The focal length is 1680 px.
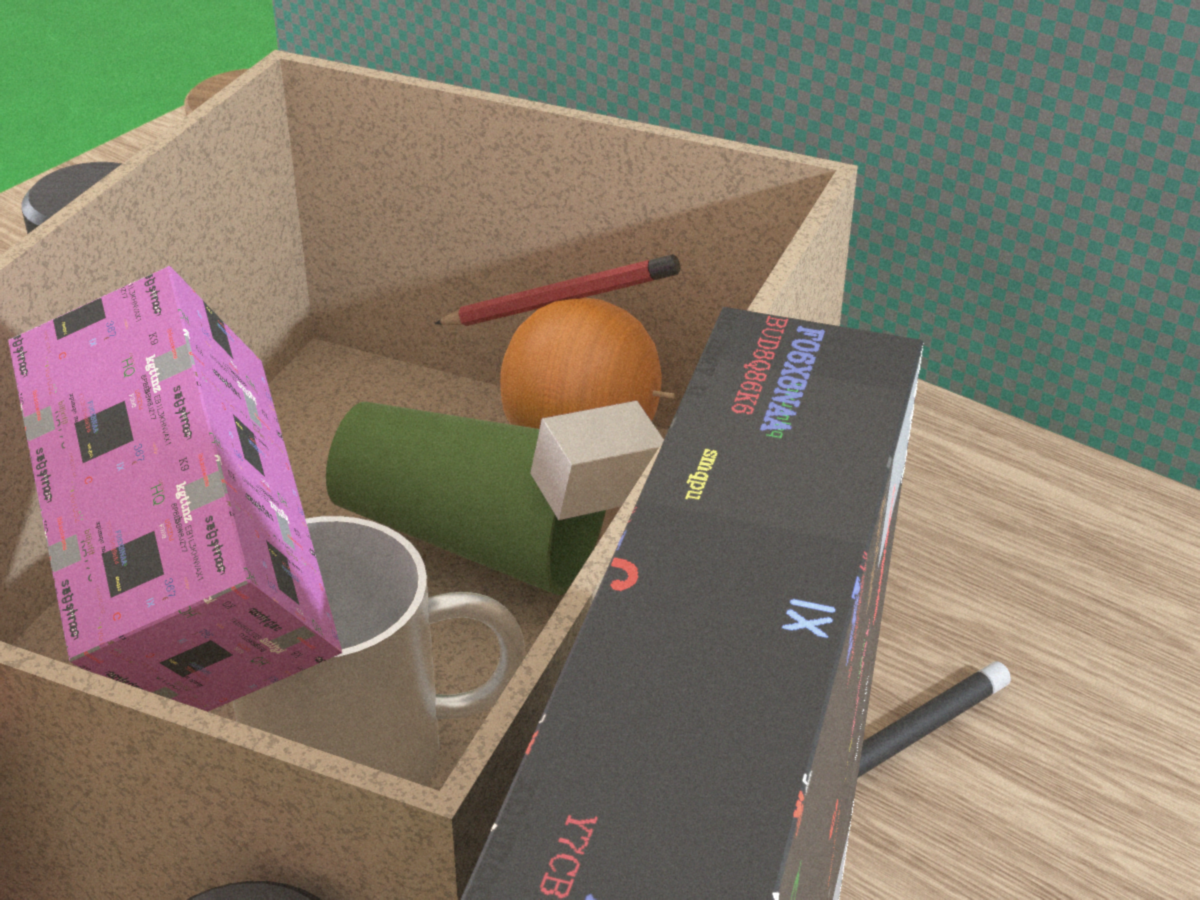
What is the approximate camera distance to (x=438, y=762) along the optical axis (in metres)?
0.69

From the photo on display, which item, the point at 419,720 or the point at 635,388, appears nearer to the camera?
the point at 419,720

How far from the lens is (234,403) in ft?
1.97

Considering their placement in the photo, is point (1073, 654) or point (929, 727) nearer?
point (929, 727)

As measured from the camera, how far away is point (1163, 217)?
0.87 meters

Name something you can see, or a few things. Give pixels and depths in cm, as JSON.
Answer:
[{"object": "marker", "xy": [932, 715], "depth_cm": 70.4}, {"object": "pencil", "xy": [565, 291], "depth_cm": 78.4}]

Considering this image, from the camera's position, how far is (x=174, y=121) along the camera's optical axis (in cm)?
114.3

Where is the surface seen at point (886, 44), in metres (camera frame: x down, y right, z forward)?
(-0.221, 0.156, 0.917)

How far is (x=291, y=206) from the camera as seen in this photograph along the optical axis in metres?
0.88

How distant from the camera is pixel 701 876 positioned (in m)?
0.29

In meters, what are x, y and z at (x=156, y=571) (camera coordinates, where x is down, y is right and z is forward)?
(0.039, -0.143, 0.543)

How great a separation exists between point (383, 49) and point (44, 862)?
0.73m

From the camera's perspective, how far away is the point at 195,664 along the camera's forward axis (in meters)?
0.57

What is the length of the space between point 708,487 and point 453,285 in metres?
0.51

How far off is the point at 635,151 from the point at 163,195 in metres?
0.22

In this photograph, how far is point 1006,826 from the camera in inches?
26.43

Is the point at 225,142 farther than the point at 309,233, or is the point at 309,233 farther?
the point at 309,233

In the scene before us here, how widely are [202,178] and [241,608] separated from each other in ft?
1.03
